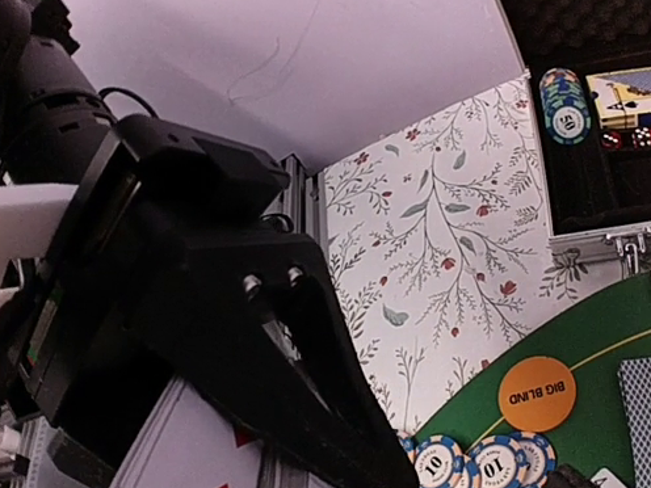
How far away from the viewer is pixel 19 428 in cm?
61.0

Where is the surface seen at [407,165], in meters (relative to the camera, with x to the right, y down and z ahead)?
(0.083, -0.080, 0.445)

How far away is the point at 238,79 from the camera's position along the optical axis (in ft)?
1.707

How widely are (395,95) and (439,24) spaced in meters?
0.103

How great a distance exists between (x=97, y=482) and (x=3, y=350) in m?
0.041

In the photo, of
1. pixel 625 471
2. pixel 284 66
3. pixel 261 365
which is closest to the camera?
pixel 261 365

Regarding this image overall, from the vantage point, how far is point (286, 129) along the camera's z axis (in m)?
0.565

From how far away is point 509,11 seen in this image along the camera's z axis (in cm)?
33.7

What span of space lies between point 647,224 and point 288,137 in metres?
0.445

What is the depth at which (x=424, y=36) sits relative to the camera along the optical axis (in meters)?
0.470

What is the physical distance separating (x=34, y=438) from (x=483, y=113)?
2.515 feet

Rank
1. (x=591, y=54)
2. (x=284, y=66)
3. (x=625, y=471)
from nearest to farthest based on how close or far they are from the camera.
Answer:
(x=625, y=471) → (x=591, y=54) → (x=284, y=66)

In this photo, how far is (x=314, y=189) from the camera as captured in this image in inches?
20.14

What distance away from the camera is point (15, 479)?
1.702ft

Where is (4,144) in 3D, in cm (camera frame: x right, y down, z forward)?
(-10.2, -3.2, 11.5)

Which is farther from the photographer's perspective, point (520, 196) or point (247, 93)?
point (247, 93)

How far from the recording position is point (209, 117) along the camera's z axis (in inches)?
22.07

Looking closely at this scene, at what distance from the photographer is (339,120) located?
0.549 meters

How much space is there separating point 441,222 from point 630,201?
159mm

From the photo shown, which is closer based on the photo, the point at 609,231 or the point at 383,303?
the point at 609,231

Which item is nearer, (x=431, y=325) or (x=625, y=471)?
(x=625, y=471)

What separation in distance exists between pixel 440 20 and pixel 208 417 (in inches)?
19.54

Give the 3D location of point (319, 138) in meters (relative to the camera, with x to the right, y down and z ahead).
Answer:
(-0.009, -0.137, 0.571)
